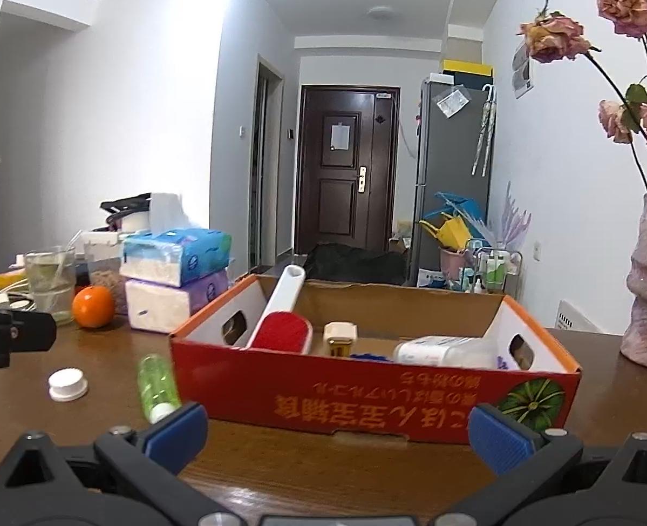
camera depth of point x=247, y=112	332 centimetres.
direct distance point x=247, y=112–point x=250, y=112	4 centimetres.
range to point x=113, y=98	275 centimetres.
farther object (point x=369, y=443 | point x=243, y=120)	Point x=243, y=120.
